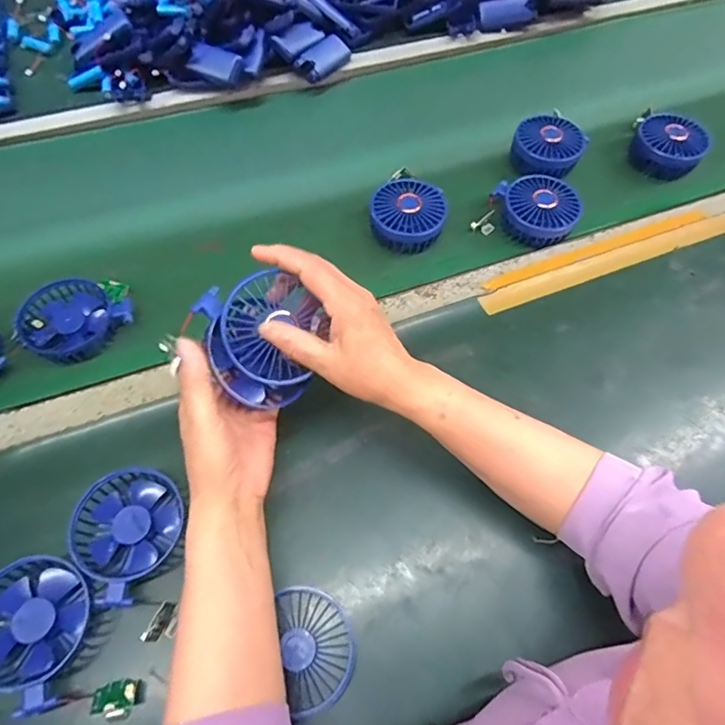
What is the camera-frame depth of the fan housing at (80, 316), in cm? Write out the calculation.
Edges: (14, 320), (133, 320)
Actual span across the view ≈ 12.3 cm
Span in pixels = 133 − 14 = 119 px
Focal length ≈ 510 px
Depth = focal length × actual span ÷ span in pixels = 510 × 12.3 ÷ 119 = 52.7 cm
